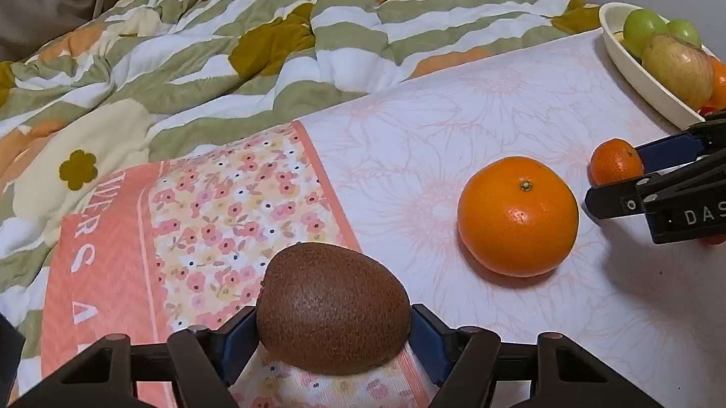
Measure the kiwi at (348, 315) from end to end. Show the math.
True size ≈ 6.0 cm
Opposite edges: (260, 291), (408, 332)
Size in pixels = sqrt((408 - 260)^2 + (332 - 291)^2) = 154 px
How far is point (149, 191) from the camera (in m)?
0.220
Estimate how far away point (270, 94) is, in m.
0.505
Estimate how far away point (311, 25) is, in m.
0.562
